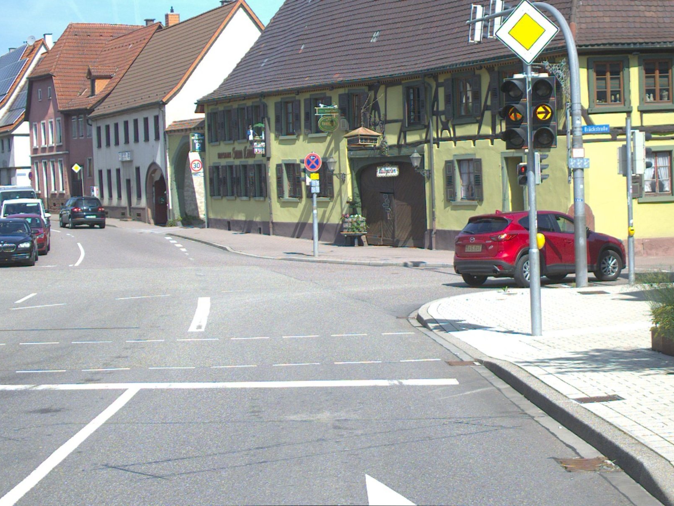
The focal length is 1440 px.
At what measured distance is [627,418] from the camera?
33.7ft

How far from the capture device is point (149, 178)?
7935 cm

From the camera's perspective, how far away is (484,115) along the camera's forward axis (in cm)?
4800

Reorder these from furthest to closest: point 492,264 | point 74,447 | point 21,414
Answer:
point 492,264 → point 21,414 → point 74,447

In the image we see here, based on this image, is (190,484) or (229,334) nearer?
(190,484)

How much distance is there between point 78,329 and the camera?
22248 millimetres

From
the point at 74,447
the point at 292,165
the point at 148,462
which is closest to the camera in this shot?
the point at 148,462

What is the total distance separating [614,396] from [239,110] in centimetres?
5421

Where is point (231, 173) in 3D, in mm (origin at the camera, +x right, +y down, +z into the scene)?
(-4929, -3641, 67002)

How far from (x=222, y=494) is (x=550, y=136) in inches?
1498

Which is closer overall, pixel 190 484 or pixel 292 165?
pixel 190 484

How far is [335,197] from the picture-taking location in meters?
56.2

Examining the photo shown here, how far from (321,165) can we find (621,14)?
10.8 m

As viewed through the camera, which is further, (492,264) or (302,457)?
(492,264)

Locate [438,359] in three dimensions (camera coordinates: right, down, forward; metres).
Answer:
(1.16, 1.21, 16.47)

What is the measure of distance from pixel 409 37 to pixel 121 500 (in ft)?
150

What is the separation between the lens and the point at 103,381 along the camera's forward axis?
1489 centimetres

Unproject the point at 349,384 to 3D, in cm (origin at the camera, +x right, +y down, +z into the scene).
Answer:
(13, 129, 1419)

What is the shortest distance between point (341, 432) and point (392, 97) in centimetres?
4275

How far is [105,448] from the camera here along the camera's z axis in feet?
32.9

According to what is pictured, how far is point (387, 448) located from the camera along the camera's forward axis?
1005 cm

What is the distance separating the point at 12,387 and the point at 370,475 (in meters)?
6.44

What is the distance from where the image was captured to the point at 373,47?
55029mm
